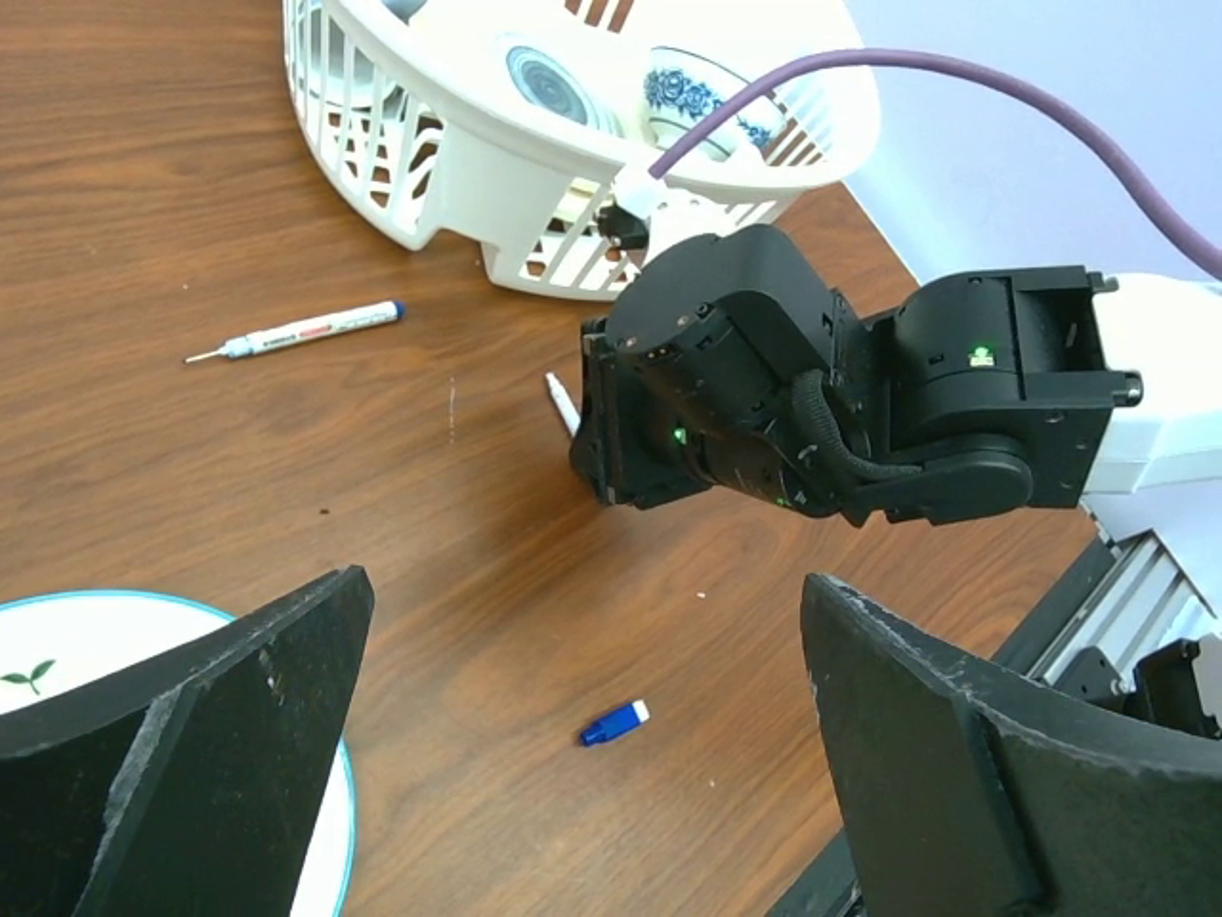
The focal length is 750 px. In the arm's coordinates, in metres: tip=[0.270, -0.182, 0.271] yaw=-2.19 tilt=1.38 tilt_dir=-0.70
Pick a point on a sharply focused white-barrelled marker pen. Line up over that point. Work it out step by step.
Sharply focused white-barrelled marker pen: pixel (379, 314)
Where the gripper would land: (381, 763)
Gap right in the image ≈ -0.043 m
Gap up in the image ≈ 0.250 m
Image right, in the arm's axes = (cos(yaw), sin(yaw)) = (cos(-2.19), sin(-2.19)) = (-0.580, -0.814)
Image up, in the arm's axes = (-sin(yaw), cos(yaw)) = (0.814, -0.580)
Move = gap right × image right + gap up × image up = -0.043 × (-0.580, -0.814) + 0.250 × (0.814, -0.580) = (0.228, -0.110) m
New position = tip + move = (0.270, -0.182) + (0.228, -0.110) = (0.498, -0.292) m
Distance to move = √(0.228² + (-0.110)²) = 0.253 m
Already lined up (within 0.02 m)? 0.253 ≥ 0.02, so no
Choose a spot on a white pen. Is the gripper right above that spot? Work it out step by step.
White pen: pixel (558, 390)
Where the gripper would land: (381, 763)
Gap right in the image ≈ 0.076 m
Gap up in the image ≈ 0.235 m
Image right, in the arm's axes = (cos(yaw), sin(yaw)) = (cos(-2.19), sin(-2.19)) = (-0.580, -0.814)
Image up, in the arm's axes = (-sin(yaw), cos(yaw)) = (0.814, -0.580)
Move = gap right × image right + gap up × image up = 0.076 × (-0.580, -0.814) + 0.235 × (0.814, -0.580) = (0.147, -0.198) m
New position = tip + move = (0.270, -0.182) + (0.147, -0.198) = (0.417, -0.380) m
Distance to move = √(0.147² + (-0.198)²) = 0.247 m
Lined up (within 0.02 m)? 0.247 ≥ 0.02, so no
